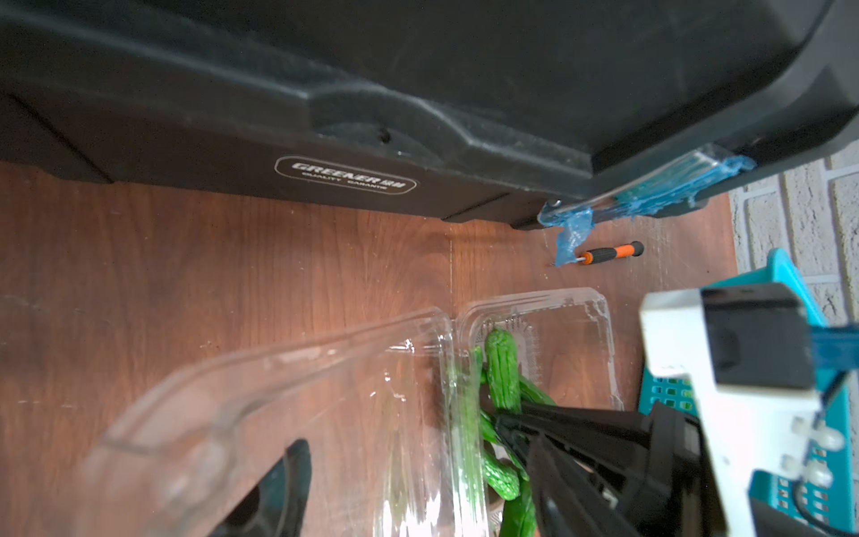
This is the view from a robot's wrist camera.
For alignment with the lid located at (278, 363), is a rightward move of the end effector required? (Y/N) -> N
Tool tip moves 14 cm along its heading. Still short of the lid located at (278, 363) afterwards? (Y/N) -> N
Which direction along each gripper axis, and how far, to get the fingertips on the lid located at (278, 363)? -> 7.7 cm left, 2.3 cm down, 5.8 cm forward
